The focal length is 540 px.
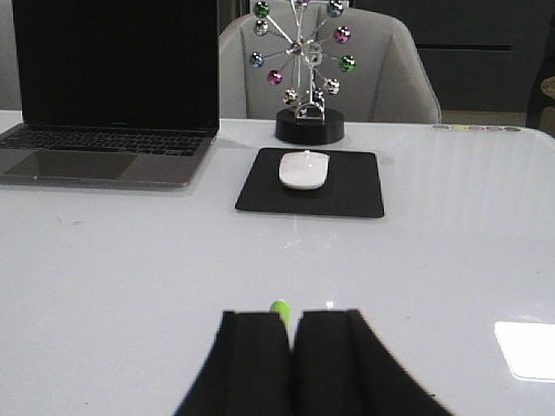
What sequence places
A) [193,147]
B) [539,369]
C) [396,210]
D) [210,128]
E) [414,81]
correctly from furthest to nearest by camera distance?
1. [414,81]
2. [210,128]
3. [193,147]
4. [396,210]
5. [539,369]

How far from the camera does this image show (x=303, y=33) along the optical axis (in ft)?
3.453

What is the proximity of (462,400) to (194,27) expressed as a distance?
0.609 meters

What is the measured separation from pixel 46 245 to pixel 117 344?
0.563ft

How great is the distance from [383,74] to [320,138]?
0.275 meters

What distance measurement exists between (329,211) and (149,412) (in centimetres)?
30.2

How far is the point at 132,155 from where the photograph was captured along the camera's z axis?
707 mm

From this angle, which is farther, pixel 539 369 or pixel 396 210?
pixel 396 210

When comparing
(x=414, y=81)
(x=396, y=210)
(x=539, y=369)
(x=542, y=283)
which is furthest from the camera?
(x=414, y=81)

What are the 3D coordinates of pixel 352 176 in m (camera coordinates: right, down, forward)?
(0.093, -0.040, 0.669)

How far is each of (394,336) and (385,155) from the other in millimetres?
382

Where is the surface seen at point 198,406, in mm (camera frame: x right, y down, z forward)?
(-13, 31, 86)

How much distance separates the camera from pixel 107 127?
80.3 cm

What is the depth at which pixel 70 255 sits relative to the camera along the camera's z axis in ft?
1.640

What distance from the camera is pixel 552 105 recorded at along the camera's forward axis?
152.8cm

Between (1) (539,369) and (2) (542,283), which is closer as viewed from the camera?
(1) (539,369)

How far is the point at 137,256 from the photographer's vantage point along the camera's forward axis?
499 millimetres

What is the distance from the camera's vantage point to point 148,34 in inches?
30.41

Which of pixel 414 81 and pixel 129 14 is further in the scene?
pixel 414 81

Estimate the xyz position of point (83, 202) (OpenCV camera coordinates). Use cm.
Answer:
(-21.2, -0.6, 59.8)

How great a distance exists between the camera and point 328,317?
11.7 cm

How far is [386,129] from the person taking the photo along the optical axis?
83.7 cm

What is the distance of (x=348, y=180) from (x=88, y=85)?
41.5 cm
